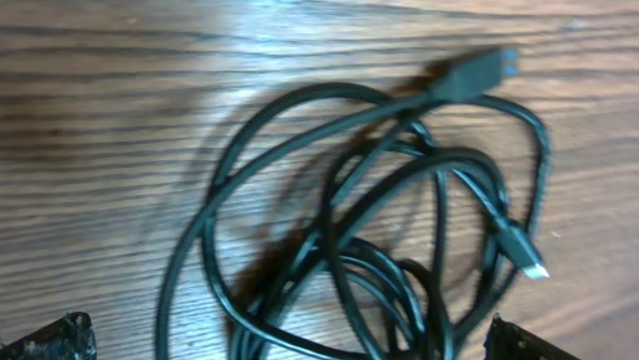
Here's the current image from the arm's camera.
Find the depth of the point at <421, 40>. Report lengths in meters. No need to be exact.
approximately 0.15 meters

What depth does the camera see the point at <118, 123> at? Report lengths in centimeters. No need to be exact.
approximately 12 centimeters

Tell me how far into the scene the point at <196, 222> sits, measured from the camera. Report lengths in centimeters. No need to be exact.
approximately 14 centimeters

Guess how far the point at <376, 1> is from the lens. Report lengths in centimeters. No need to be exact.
approximately 14 centimeters

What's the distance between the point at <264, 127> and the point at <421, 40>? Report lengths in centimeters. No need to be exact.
approximately 6 centimeters

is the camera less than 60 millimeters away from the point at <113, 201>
nope

